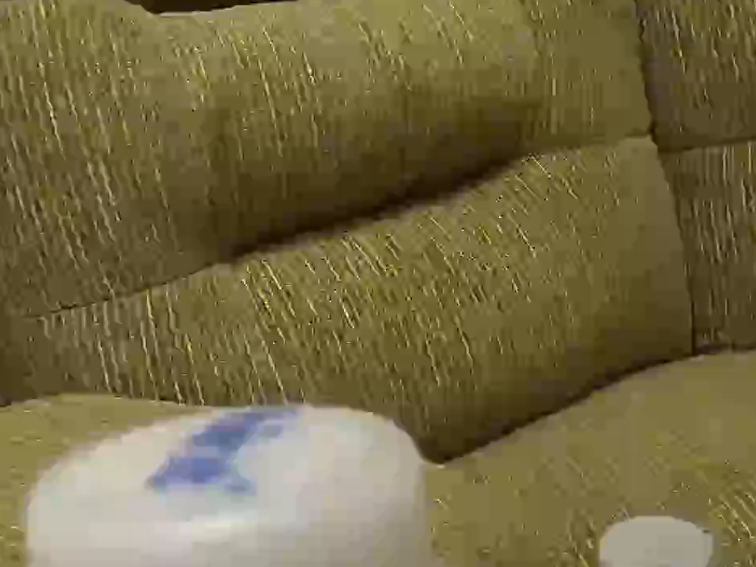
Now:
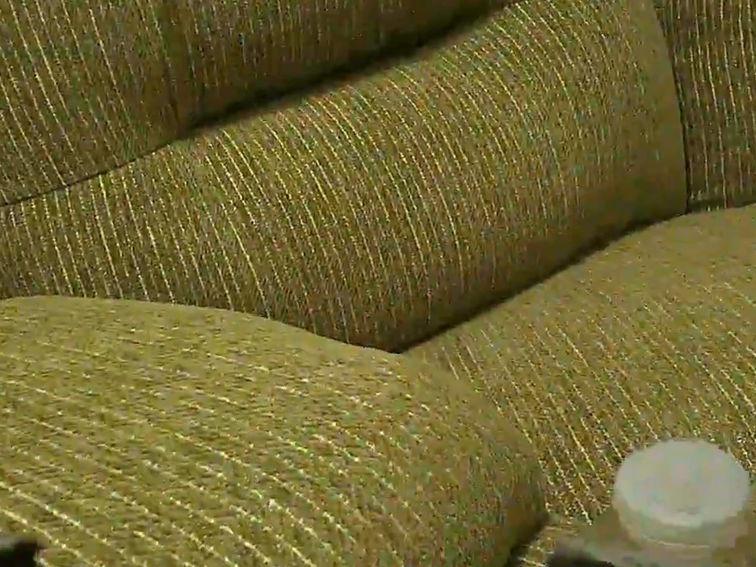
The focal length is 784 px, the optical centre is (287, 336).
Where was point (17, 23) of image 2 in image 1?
[84, 150]
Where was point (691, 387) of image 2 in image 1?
[691, 512]
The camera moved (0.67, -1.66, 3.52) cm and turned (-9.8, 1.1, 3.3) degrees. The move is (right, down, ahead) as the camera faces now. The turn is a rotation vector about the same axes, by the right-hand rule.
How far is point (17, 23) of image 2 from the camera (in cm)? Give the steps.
Match in image 1: (84, 150)
Lens distortion: too large to triangulate
Depth ≈ 46.7 cm
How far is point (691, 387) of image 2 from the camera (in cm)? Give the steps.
Match in image 1: (691, 512)
Lens distortion: too large to triangulate
Depth ≈ 43.5 cm
